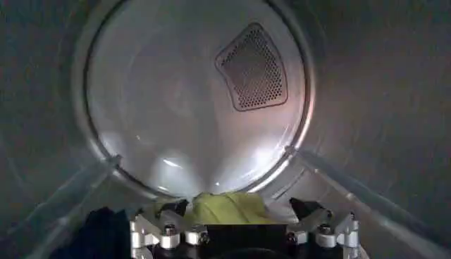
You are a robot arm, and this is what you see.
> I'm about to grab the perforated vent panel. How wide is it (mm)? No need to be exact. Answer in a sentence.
It measures about 161 mm.
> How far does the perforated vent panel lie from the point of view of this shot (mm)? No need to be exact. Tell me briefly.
Depth: 643 mm.
